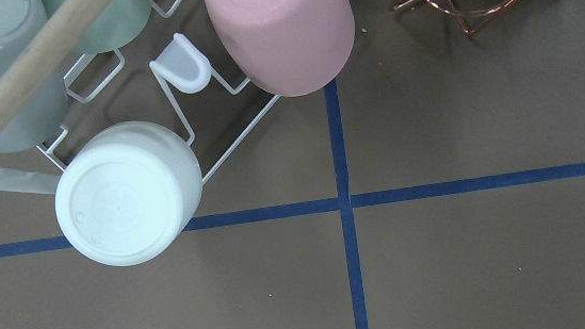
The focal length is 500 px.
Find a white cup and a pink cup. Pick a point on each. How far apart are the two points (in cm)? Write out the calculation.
White cup: pixel (128, 208), depth ~ 22.6 cm
Pink cup: pixel (278, 25), depth ~ 22.5 cm
Difference in the image plane ~ 10.8 cm
Depth difference = 22.6 - 22.5 = 0.1 cm
Distance = sqrt(difference in the image plane**2 + depth difference**2) = sqrt(10.8**2 + 0.1**2) = 10.8 cm
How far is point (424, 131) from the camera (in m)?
0.38
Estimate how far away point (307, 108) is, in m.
0.38
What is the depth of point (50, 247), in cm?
39.0
